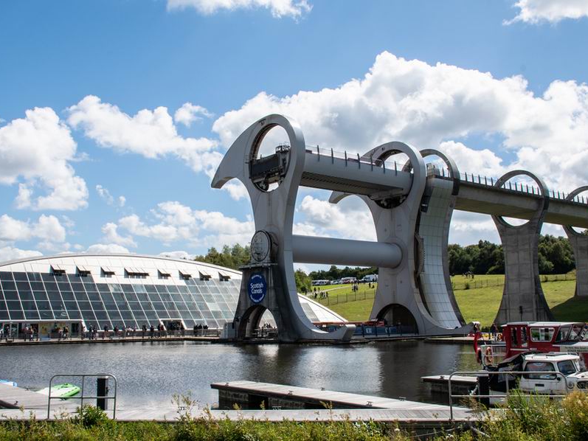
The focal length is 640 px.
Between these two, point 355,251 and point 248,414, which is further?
point 355,251

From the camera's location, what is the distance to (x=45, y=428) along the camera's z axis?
35.8 ft

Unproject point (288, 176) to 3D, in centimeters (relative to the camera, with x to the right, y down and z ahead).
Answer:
(-39, -327, 4789)

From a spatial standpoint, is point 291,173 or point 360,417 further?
point 291,173

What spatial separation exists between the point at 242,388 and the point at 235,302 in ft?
158

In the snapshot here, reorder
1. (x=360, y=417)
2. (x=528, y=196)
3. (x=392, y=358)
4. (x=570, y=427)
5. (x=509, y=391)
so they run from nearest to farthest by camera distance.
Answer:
(x=570, y=427) < (x=360, y=417) < (x=509, y=391) < (x=392, y=358) < (x=528, y=196)

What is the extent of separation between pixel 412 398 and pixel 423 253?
128ft

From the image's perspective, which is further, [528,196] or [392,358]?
[528,196]

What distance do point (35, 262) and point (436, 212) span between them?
36.8 metres

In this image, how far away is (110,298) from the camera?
58526 millimetres

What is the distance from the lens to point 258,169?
5156cm

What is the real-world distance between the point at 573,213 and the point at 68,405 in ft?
215

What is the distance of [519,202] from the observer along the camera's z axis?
65.3m

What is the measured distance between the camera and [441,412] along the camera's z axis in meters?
14.0

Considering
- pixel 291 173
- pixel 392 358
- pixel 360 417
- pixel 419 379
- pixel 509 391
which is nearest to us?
pixel 360 417

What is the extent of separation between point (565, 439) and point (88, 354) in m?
31.9

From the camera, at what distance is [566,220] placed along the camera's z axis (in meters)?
73.8

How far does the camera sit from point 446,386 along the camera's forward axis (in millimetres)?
20413

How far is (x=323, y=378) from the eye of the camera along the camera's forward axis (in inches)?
961

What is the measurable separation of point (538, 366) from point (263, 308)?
113ft

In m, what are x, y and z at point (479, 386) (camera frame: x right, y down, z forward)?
(4.24, 3.82, 14.88)

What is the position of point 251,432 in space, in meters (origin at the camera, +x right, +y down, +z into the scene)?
(-0.70, 3.52, 10.65)

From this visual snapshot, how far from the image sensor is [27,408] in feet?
50.9
